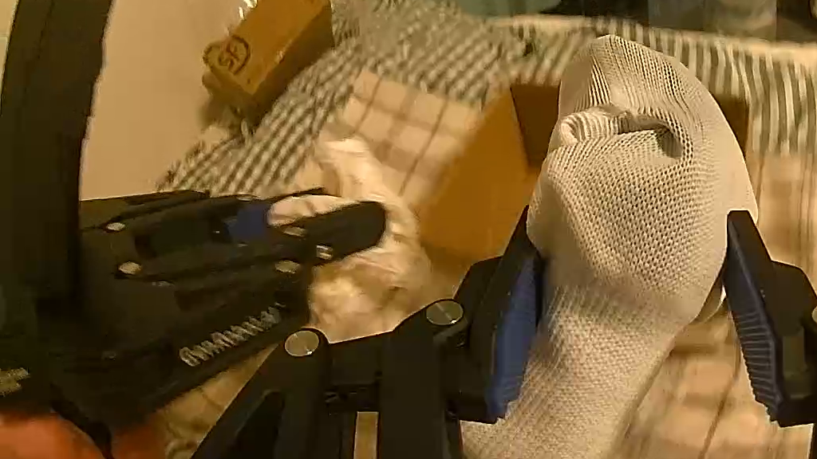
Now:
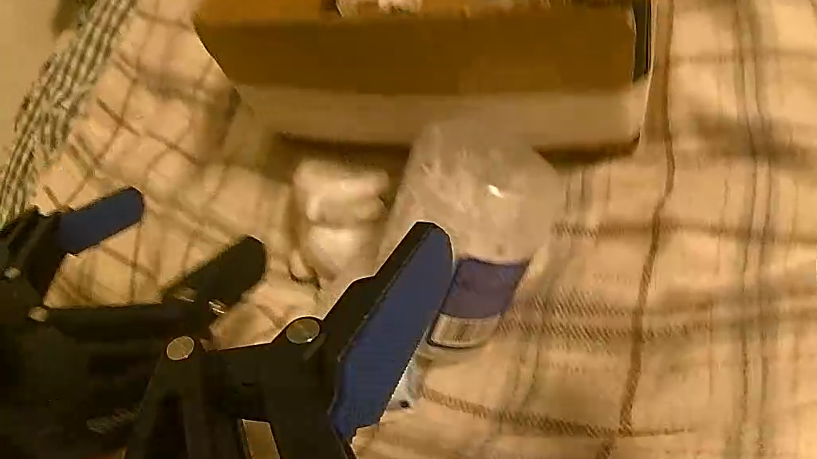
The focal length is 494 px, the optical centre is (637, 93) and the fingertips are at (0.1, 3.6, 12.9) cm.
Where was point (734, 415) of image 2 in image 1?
out of view
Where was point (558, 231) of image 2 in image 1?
[659, 394]
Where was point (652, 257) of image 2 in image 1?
[716, 421]
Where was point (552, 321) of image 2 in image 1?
[647, 451]
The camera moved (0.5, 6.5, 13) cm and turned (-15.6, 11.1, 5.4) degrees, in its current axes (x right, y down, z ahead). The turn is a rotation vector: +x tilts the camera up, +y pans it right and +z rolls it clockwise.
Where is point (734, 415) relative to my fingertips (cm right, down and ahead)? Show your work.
Match in image 1: out of view, so can't triangulate
Depth by eye ≈ 14.1 cm
Right of the camera ≈ 3.3 cm
Down from the camera ≈ 11.1 cm
From the fingertips = (right, down, depth) − fingertips = (3.3, 11.1, 14.1) − (0.1, 3.6, 12.9) = (3.2, 7.5, 1.2) cm
Would the fingertips close on that exact spot? no
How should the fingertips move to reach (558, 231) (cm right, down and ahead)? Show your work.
Match in image 1: (659, 394)
Lens distortion: too large to triangulate
Depth by eye ≈ 23.3 cm
Right of the camera ≈ -3.9 cm
Down from the camera ≈ 6.7 cm
From the fingertips = (right, down, depth) − fingertips = (-3.9, 6.7, 23.3) − (0.1, 3.6, 12.9) = (-4.0, 3.1, 10.4) cm
Would the fingertips close on that exact spot? no
